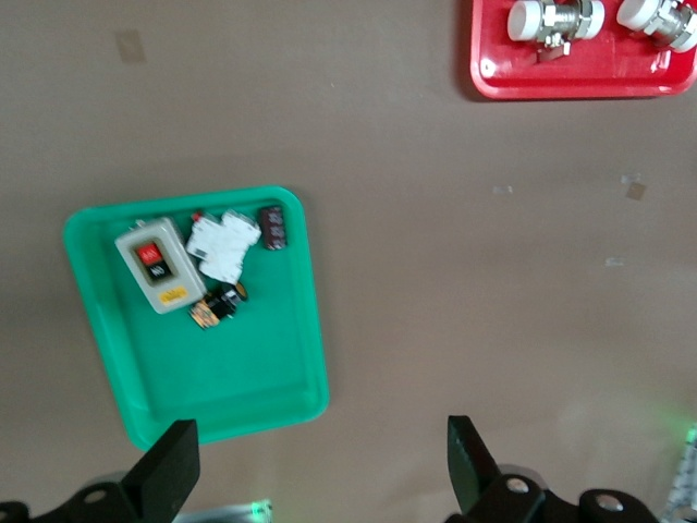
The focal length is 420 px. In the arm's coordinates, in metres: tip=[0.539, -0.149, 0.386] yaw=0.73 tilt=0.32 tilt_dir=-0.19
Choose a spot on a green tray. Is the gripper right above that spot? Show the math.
Green tray: pixel (247, 375)
Going straight down, the gripper lands at: (281, 218)
Gap right in the image: about -0.063 m
Gap up in the image: about -0.222 m
Image right, in the arm's axes = (cos(yaw), sin(yaw)) = (cos(0.73), sin(0.73)) = (0.745, 0.667)
Image up, in the arm's axes = (-sin(yaw), cos(yaw)) = (-0.667, 0.745)
Move = gap right * image right + gap up * image up = -0.063 * (0.745, 0.667) + (-0.222) * (-0.667, 0.745) = (0.101, -0.207) m
Goal = tip + move = (0.539, -0.149) + (0.101, -0.207) = (0.640, -0.356) m
Length of the move = sqrt(0.101^2 + (-0.207)^2) = 0.230 m
Lined up (within 0.02 m)? 0.230 >= 0.02, so no
